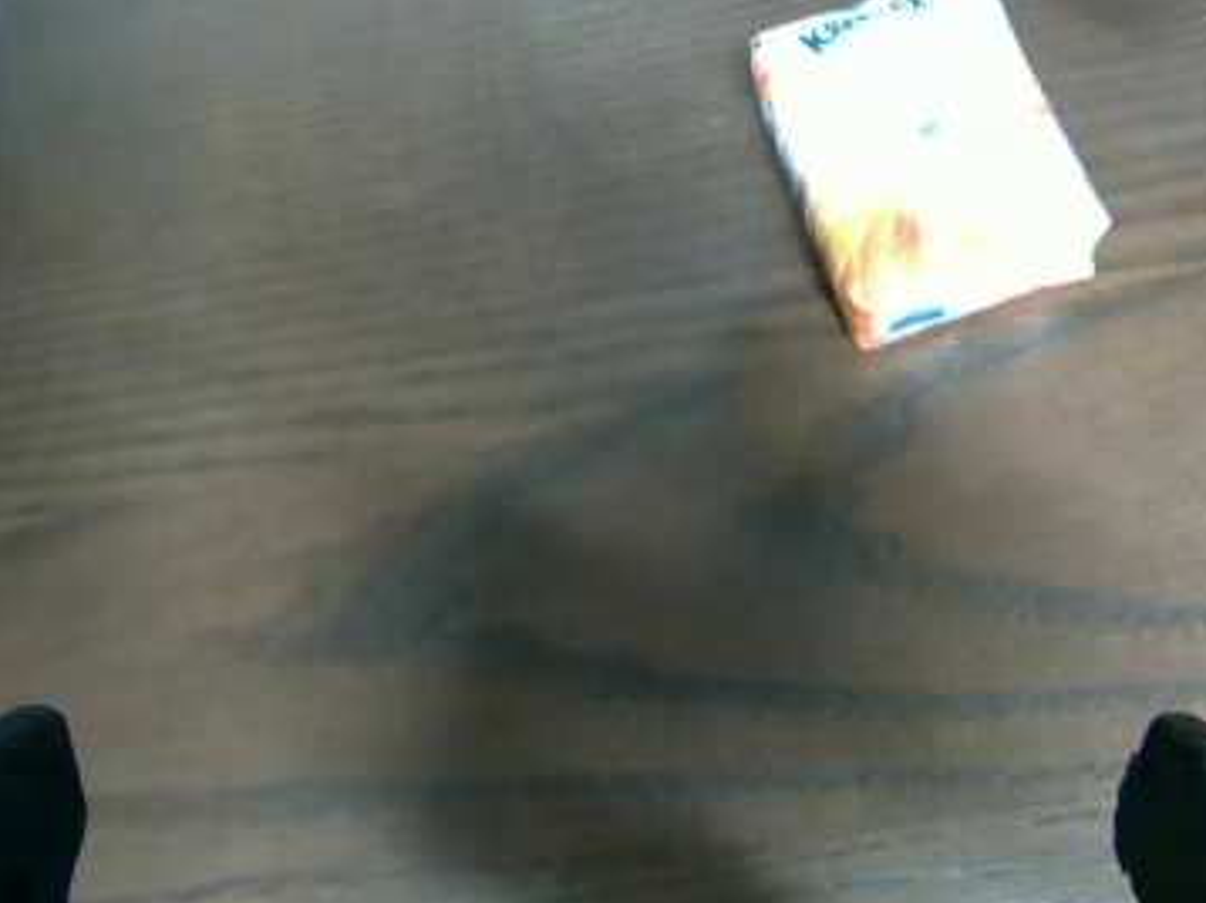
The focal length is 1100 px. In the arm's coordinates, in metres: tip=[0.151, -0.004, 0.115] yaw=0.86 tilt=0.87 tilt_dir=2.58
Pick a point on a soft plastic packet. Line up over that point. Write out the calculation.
Soft plastic packet: pixel (924, 146)
Spot straight below the gripper: (693, 816)
Error right in the picture ≈ 0.054 m
Error up in the picture ≈ 0.130 m
Picture right, in the arm's axes = (cos(yaw), sin(yaw)) = (cos(0.86), sin(0.86)) = (0.652, 0.758)
Picture up, in the arm's axes = (-sin(yaw), cos(yaw)) = (-0.758, 0.652)
Move = error right · picture right + error up · picture up = 0.054 · (0.652, 0.758) + 0.130 · (-0.758, 0.652) = (-0.063, 0.126) m
New position = tip + move = (0.151, -0.004) + (-0.063, 0.126) = (0.088, 0.122) m
Distance to move = √((-0.063)² + 0.126²) = 0.141 m
Lined up before moving (within 0.02 m)? 0.141 ≥ 0.02, so no
